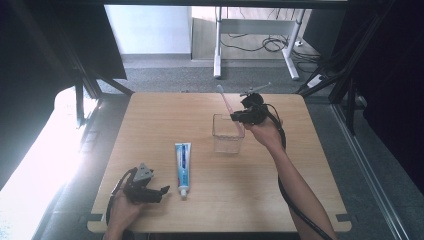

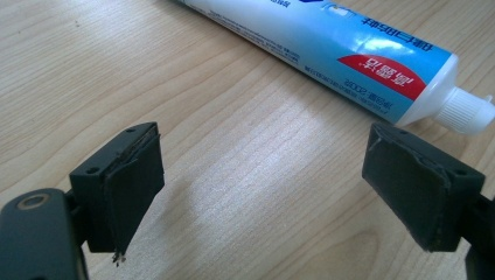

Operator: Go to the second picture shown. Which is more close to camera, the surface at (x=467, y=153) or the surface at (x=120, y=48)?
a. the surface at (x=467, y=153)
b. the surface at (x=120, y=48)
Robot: a
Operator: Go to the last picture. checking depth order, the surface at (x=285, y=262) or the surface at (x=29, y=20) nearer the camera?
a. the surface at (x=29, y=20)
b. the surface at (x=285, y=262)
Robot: b
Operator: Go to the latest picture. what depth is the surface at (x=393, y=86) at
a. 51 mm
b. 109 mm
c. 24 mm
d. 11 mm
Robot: b
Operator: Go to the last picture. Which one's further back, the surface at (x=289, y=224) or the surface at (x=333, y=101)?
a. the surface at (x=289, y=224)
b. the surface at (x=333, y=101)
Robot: b
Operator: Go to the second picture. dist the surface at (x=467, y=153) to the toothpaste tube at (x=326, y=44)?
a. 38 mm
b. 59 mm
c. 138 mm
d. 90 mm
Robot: d
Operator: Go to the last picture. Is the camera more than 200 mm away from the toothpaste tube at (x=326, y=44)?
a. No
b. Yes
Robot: a
